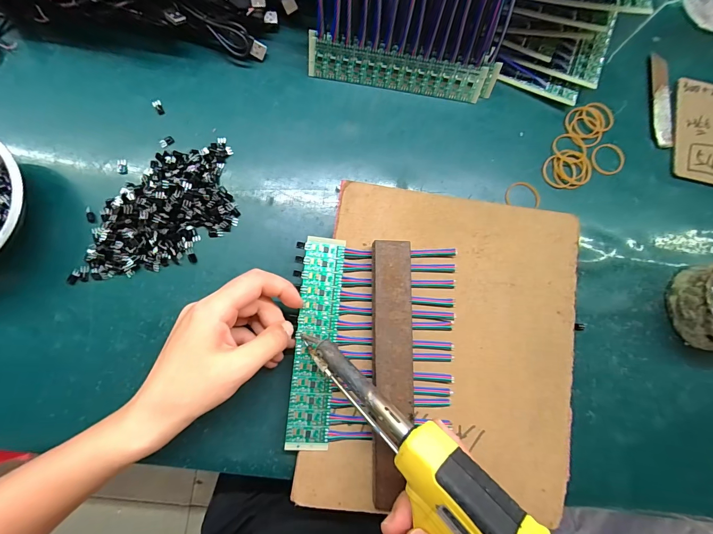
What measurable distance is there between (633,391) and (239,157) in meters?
0.419

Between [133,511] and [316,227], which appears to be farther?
[133,511]

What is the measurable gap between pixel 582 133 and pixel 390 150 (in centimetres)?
20.0

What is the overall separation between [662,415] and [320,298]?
327 mm

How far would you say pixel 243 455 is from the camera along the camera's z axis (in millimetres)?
276

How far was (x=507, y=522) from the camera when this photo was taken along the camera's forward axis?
168 mm

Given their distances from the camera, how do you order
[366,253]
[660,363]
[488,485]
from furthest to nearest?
1. [660,363]
2. [366,253]
3. [488,485]

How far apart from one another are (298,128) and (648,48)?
395 millimetres

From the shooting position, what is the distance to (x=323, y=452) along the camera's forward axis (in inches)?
10.45

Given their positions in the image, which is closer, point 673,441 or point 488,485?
point 488,485

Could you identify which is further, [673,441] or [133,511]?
[133,511]

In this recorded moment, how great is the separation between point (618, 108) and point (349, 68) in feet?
0.932

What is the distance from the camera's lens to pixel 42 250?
0.295m

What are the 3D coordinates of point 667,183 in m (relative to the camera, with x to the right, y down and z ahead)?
(0.324, -0.087, 0.361)

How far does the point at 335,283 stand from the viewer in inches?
11.32

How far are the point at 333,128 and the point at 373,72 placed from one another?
6.7 centimetres

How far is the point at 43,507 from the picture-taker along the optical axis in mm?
207

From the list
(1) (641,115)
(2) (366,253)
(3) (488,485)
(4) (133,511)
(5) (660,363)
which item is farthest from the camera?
(4) (133,511)

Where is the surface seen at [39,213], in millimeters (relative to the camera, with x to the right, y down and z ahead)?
(-277, -47, 302)

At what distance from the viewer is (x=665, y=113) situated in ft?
1.196

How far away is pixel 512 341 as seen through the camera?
0.962ft

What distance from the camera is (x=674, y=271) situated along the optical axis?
1.123 feet

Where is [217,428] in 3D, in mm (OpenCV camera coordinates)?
(-111, 129, 277)
